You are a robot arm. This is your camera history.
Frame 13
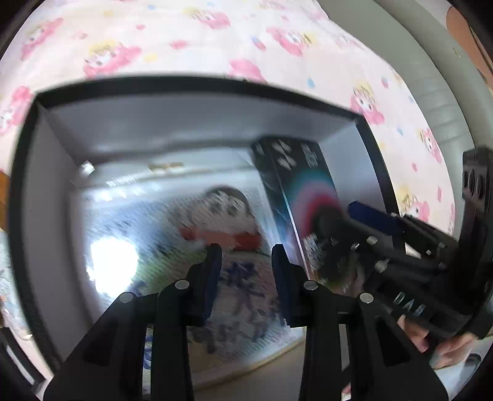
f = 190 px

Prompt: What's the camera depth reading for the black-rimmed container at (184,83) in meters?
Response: about 0.110 metres

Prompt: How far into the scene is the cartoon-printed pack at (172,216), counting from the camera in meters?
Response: about 0.154 metres

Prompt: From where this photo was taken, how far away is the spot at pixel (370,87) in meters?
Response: about 0.288 metres

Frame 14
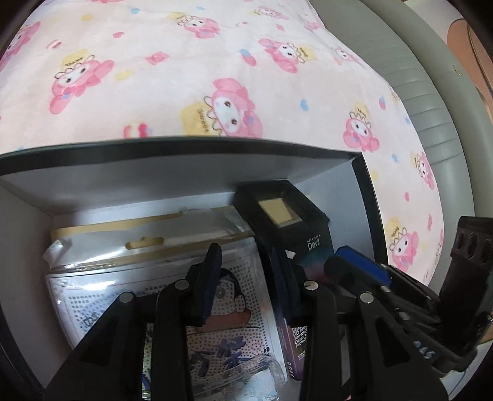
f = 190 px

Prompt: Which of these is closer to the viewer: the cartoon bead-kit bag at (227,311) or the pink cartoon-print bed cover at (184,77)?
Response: the cartoon bead-kit bag

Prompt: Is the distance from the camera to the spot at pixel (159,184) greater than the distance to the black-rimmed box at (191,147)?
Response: yes

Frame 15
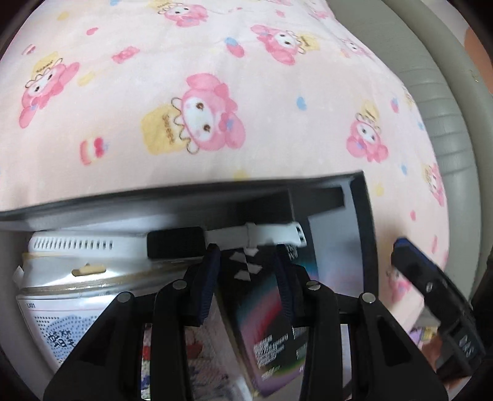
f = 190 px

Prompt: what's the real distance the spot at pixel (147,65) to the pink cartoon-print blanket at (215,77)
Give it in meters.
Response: about 0.071 metres

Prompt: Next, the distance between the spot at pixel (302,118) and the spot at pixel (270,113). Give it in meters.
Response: about 0.044 metres

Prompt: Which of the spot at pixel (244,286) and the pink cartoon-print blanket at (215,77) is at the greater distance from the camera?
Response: the pink cartoon-print blanket at (215,77)

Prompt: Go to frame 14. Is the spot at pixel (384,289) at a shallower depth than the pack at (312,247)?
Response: yes

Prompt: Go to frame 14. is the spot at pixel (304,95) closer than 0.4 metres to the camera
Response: yes

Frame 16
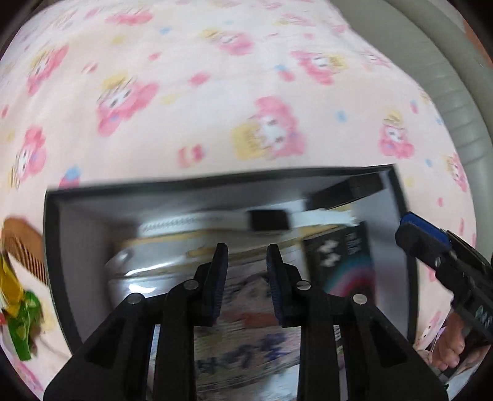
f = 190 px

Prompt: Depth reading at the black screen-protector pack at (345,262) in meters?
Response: about 0.161 metres

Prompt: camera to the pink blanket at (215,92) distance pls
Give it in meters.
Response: about 0.190 metres

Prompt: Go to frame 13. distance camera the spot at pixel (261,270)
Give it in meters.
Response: about 0.168 metres

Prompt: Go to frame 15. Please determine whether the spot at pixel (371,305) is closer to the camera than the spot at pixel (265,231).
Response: yes

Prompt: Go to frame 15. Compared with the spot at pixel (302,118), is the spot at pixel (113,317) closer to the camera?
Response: yes

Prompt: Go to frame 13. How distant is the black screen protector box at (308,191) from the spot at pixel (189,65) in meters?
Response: about 0.232 metres

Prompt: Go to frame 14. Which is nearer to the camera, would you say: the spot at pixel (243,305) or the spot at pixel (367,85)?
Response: the spot at pixel (243,305)

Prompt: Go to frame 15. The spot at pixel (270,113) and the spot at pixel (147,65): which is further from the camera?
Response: the spot at pixel (270,113)

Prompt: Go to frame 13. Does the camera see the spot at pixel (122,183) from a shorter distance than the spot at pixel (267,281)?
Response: yes

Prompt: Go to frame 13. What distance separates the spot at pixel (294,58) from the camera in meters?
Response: about 0.268 metres

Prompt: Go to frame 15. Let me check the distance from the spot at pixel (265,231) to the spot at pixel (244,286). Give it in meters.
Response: about 0.045 metres

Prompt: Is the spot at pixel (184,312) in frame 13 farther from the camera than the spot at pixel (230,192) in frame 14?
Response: no

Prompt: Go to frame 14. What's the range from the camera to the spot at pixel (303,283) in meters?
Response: about 0.077 metres

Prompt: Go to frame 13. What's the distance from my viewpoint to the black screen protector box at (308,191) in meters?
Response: about 0.198 metres

